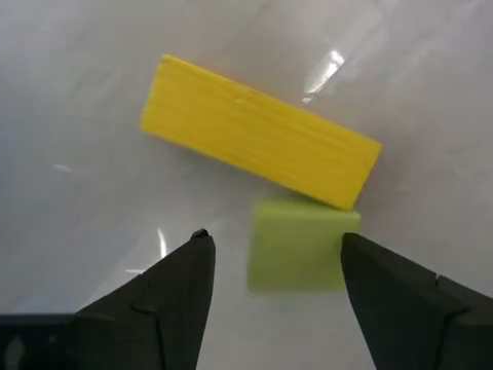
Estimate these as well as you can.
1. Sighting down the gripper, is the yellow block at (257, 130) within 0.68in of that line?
No.
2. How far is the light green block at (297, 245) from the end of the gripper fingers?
0.006m.
